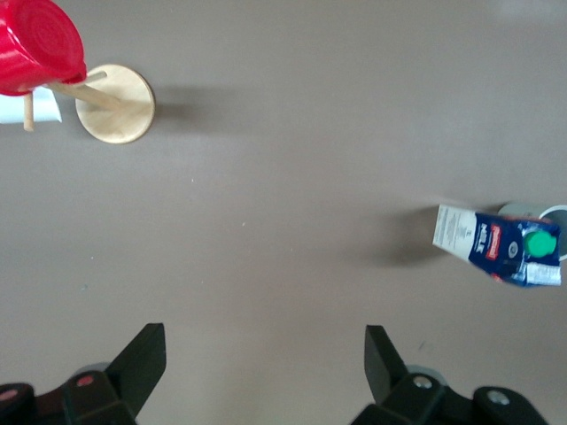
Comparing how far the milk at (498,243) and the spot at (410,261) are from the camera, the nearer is the milk at (498,243).
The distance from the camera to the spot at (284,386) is 0.64 meters.
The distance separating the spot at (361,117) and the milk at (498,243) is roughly 0.28 meters.
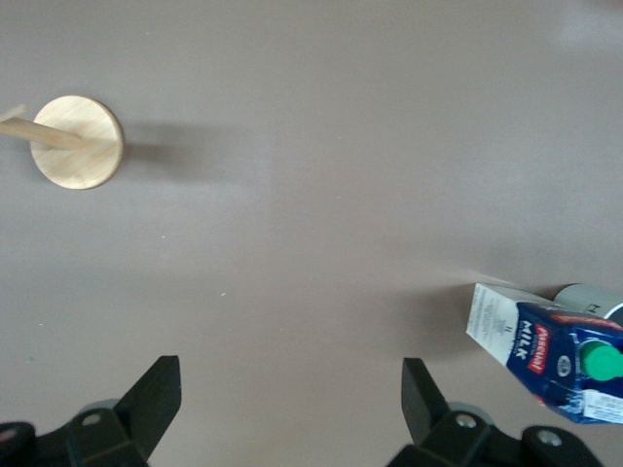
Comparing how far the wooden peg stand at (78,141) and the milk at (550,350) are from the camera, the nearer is the milk.
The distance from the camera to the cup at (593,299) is 0.44 meters.
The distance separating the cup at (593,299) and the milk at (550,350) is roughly 0.15 meters.
